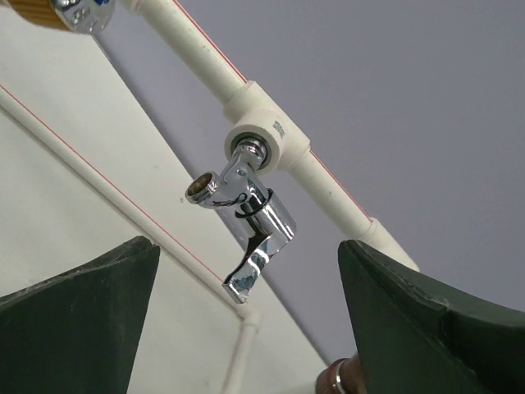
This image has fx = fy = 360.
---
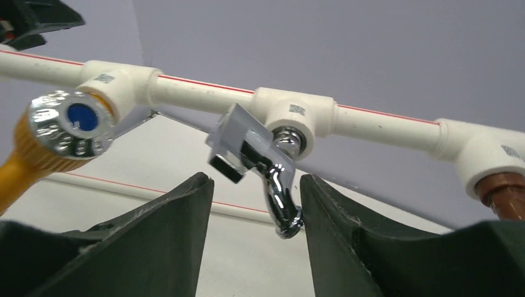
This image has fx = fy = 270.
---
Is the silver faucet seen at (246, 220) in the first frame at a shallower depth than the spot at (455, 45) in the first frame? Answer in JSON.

{"result": true}

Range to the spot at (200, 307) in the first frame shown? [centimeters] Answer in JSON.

{"result_cm": 61.0}

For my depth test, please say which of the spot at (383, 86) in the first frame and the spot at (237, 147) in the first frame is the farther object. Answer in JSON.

{"result": "spot at (383, 86) in the first frame"}

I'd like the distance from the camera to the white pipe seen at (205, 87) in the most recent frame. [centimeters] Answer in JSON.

{"result_cm": 21.6}

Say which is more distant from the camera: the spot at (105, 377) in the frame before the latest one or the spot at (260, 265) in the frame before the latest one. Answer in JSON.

{"result": "spot at (260, 265) in the frame before the latest one"}

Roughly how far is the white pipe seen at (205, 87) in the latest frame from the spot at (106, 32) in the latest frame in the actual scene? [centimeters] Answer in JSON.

{"result_cm": 64.5}

